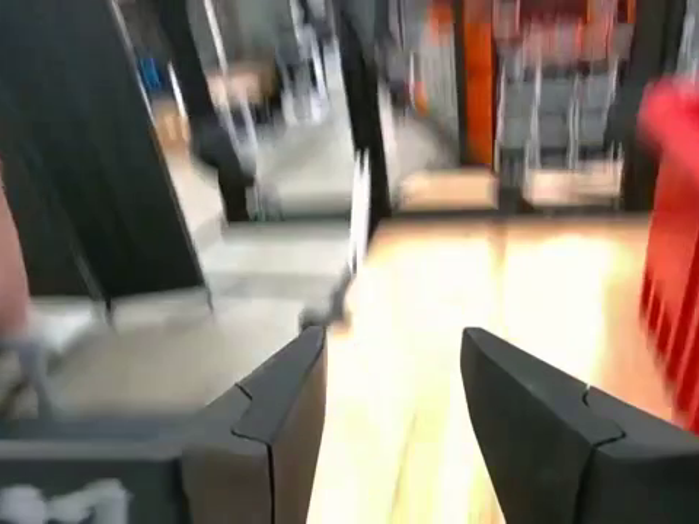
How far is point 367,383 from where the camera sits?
0.44m

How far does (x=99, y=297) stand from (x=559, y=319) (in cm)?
222.4

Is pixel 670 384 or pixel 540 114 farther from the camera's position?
pixel 540 114

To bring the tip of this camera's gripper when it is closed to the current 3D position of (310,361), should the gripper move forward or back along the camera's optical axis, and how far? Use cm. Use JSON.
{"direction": "back", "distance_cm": 2.6}

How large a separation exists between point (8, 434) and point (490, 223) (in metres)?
0.67

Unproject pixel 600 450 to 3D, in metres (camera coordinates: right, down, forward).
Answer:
(0.031, 0.023, 0.057)

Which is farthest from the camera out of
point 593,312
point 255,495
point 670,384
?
point 593,312

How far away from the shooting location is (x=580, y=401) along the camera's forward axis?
69 mm

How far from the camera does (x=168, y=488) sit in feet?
0.11

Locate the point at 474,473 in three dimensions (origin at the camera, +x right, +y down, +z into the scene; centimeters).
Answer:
(9.0, 15.4, 34.0)

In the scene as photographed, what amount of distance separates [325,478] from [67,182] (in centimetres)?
205.1

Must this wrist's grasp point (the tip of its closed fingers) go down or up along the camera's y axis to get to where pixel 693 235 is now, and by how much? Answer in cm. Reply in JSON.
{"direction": "up", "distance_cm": 3.7}

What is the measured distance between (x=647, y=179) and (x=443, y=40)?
229.9 centimetres

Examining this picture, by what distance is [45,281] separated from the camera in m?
2.01

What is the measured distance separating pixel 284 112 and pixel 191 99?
14.923ft

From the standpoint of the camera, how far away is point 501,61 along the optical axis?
2149 mm

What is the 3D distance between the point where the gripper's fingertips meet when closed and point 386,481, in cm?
27.7

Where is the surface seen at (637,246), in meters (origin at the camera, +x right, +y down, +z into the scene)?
(0.343, -0.018, 0.561)

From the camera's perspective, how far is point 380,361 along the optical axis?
459mm

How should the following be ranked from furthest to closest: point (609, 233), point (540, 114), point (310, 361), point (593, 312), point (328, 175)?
point (328, 175) → point (540, 114) → point (609, 233) → point (593, 312) → point (310, 361)

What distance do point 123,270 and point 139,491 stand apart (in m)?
2.34

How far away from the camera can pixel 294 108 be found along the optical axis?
16.771 feet

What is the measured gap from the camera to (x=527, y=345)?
1.462 ft

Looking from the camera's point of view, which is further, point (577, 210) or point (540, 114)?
point (540, 114)

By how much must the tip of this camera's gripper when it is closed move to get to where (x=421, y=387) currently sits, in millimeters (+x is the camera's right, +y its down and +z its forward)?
(54, 93, 311)

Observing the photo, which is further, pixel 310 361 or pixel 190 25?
pixel 190 25

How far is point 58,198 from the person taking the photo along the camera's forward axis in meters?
2.00
